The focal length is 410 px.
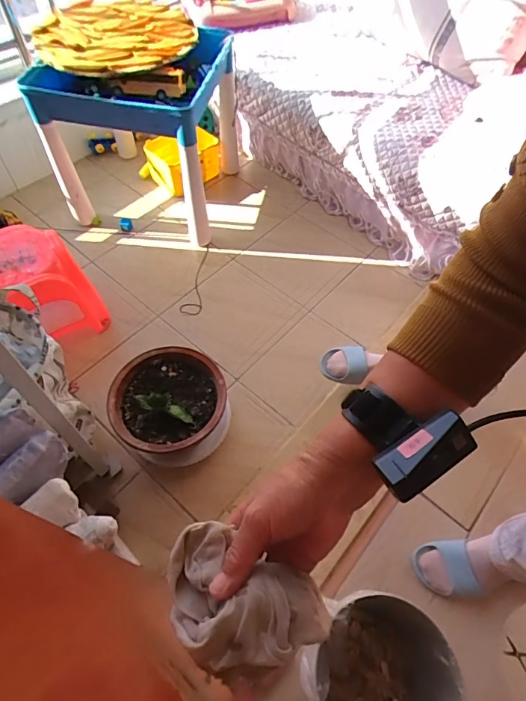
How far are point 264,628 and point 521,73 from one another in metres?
1.593

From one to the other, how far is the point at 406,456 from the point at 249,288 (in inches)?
38.56

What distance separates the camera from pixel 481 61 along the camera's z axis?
1253 mm

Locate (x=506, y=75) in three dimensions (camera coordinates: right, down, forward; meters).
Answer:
(0.735, -0.830, 1.248)

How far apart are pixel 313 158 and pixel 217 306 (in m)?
0.604

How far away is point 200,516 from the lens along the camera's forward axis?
86.4cm

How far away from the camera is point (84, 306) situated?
3.398ft

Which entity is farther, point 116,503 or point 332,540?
point 116,503

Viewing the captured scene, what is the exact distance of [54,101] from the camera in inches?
37.77

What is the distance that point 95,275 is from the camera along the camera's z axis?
46.15 inches

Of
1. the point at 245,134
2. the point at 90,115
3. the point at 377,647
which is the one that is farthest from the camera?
the point at 245,134

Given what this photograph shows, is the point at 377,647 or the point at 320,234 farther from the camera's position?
the point at 320,234

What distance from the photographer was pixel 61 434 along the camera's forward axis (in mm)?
696

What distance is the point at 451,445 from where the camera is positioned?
28.6 cm

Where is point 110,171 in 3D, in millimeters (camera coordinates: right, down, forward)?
(-540, -632, 1462)

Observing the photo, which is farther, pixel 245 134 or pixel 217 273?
pixel 245 134

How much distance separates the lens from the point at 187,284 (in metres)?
1.214

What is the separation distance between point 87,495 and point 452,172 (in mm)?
1212

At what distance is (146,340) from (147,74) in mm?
667

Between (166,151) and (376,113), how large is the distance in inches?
26.65

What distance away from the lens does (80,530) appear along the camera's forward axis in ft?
1.641

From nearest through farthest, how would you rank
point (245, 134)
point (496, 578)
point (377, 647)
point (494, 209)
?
point (494, 209)
point (377, 647)
point (496, 578)
point (245, 134)

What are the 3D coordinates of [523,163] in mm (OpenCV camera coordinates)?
(166, -119, 263)
